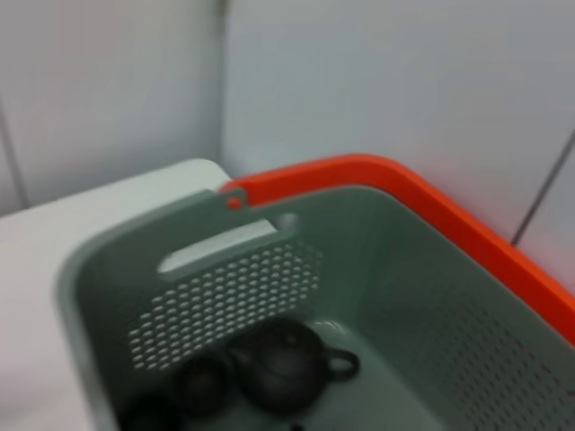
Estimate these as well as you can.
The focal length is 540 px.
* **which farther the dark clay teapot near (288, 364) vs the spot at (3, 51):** spot at (3, 51)
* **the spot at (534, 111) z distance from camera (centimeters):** 34.1
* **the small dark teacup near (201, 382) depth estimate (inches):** 16.9
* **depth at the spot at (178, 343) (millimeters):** 414
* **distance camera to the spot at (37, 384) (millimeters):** 466
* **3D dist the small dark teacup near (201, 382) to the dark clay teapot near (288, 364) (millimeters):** 74
